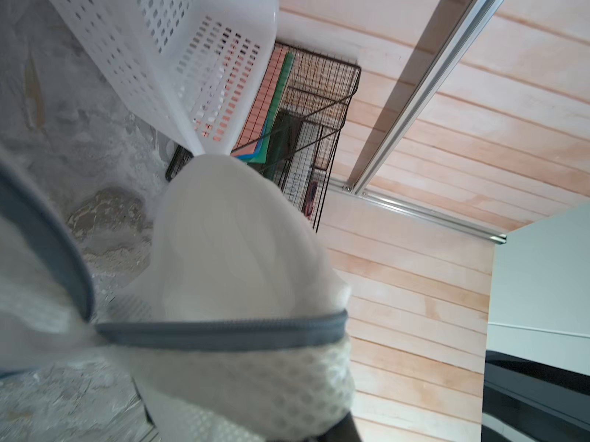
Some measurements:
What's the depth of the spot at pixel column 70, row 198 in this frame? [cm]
24.9 centimeters.
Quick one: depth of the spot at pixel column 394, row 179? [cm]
76.4 centimeters.
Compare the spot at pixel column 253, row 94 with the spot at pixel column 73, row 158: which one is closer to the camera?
The spot at pixel column 73, row 158.
